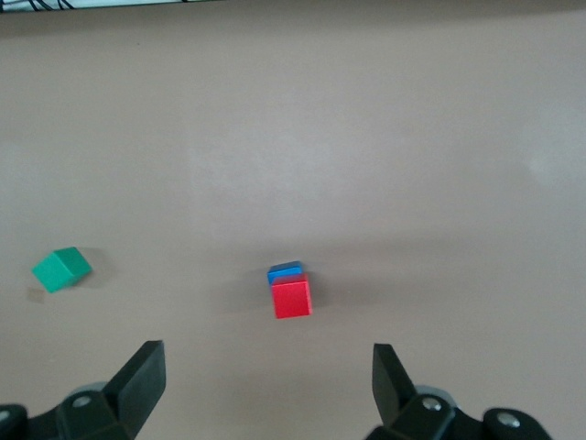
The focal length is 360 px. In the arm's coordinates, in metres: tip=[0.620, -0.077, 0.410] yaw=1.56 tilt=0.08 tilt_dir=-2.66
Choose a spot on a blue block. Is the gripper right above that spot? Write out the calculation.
Blue block: pixel (294, 268)
Going straight down, the gripper lands at: (296, 247)
Gap right in the image ≈ -0.002 m
Gap up in the image ≈ -0.026 m
Image right, in the arm's axes = (cos(yaw), sin(yaw)) = (cos(1.56), sin(1.56)) = (0.011, 1.000)
Image up, in the arm's axes = (-sin(yaw), cos(yaw)) = (-1.000, 0.011)
Move = gap right × image right + gap up × image up = -0.002 × (0.011, 1.000) + (-0.026) × (-1.000, 0.011) = (0.026, -0.002) m
New position = tip + move = (0.620, -0.077) + (0.026, -0.002) = (0.646, -0.079) m
Distance to move = √(0.026² + (-0.002)²) = 0.026 m
Lined up (within 0.02 m)? 0.026 ≥ 0.02, so no
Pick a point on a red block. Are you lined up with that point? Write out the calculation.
Red block: pixel (291, 297)
Going straight down, the gripper lands at: (296, 247)
Gap right in the image ≈ -0.004 m
Gap up in the image ≈ -0.056 m
Image right, in the arm's axes = (cos(yaw), sin(yaw)) = (cos(1.56), sin(1.56)) = (0.011, 1.000)
Image up, in the arm's axes = (-sin(yaw), cos(yaw)) = (-1.000, 0.011)
Move = gap right × image right + gap up × image up = -0.004 × (0.011, 1.000) + (-0.056) × (-1.000, 0.011) = (0.056, -0.005) m
New position = tip + move = (0.620, -0.077) + (0.056, -0.005) = (0.676, -0.082) m
Distance to move = √(0.056² + (-0.005)²) = 0.056 m
Lined up (within 0.02 m)? 0.056 ≥ 0.02, so no
